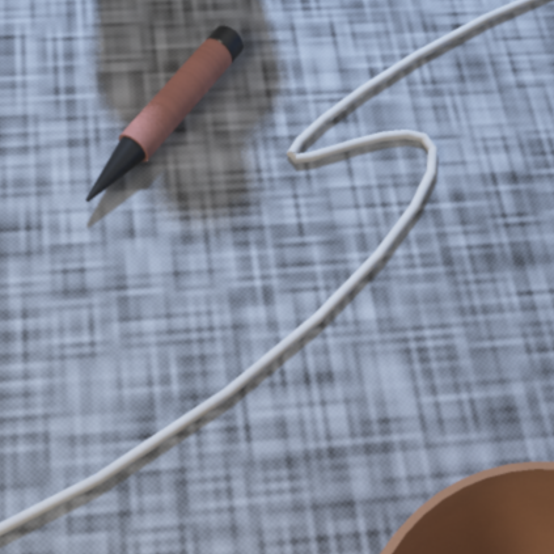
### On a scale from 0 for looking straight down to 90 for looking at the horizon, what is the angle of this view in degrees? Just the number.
28

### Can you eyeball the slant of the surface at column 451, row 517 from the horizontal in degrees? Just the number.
78

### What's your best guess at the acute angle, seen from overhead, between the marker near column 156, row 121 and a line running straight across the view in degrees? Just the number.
58

